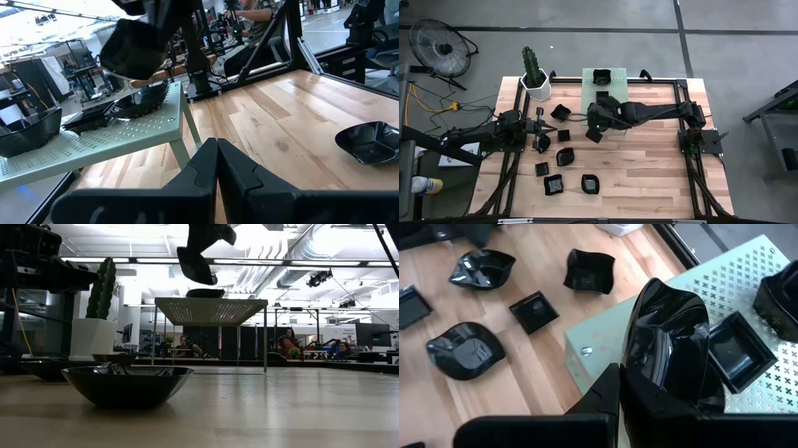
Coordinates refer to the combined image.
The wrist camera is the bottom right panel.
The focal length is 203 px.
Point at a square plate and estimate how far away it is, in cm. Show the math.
Position in the image: (739, 350)
Edges: (714, 326), (756, 377)
Size in the image = sqrt((756 - 714)**2 + (377 - 326)**2) = 66 px
Real size ~ 6.2 cm
Depth = focal length * real size / size in the image = 203 * 6.2 / 66 = 19.1 cm
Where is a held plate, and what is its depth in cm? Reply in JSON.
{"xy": [667, 342], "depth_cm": 11.3}
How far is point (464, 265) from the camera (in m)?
0.344
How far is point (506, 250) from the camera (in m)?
0.396
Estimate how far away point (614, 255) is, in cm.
43.0
